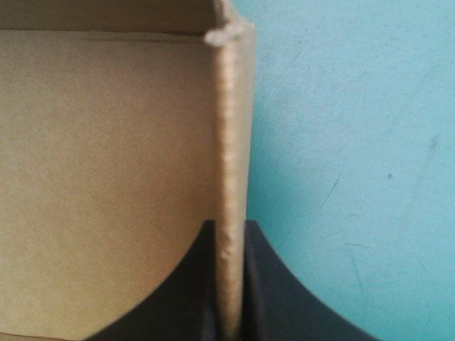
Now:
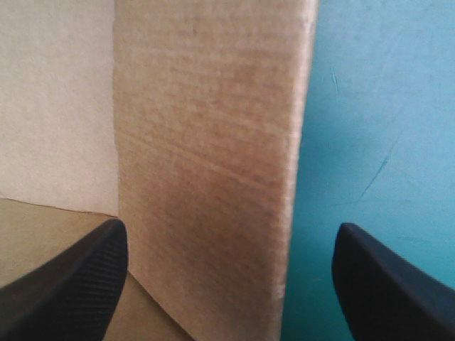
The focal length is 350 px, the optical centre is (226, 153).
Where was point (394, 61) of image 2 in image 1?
[340, 110]
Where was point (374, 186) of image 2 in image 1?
[329, 201]
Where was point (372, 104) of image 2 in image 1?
[326, 139]
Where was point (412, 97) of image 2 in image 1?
[353, 135]
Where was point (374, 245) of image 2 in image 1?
on the gripper
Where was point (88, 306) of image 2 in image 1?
on the gripper
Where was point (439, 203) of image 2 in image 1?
[377, 215]
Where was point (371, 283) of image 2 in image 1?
on the gripper
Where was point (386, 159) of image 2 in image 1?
[337, 180]
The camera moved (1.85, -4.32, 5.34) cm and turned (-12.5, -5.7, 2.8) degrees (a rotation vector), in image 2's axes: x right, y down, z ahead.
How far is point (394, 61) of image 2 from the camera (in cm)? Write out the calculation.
Match in image 1: (340, 110)
Lens distortion: small
With the camera's turn undone = (340, 110) rotated by (12.5, 5.7, -2.8) degrees = (383, 18)
Disparity in y = 18 − 61 = -43 px
Pixels from centre = 18 − 153 = -135 px
Depth = (focal length × move down − pixels from centre × move ahead) / disparity = (350 × (-4.32) − (-135) × 5.34) / (-43) = (-1512 − (-720.9)) / (-43) = -791.1 / (-43) = 18.4 cm
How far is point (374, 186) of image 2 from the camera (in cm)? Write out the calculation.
Match in image 1: (329, 201)
Lens distortion: small
With the camera's turn undone = (329, 201) rotated by (12.5, 5.7, -2.8) degrees = (368, 118)
Disparity in y = 118 − 186 = -68 px
Pixels from centre = 118 − 153 = -35 px
Depth = (focal length × move down − pixels from centre × move ahead) / disparity = (350 × (-4.32) − (-35) × 5.34) / (-68) = (-1512 − (-186.9)) / (-68) = -1325.1 / (-68) = 19.5 cm
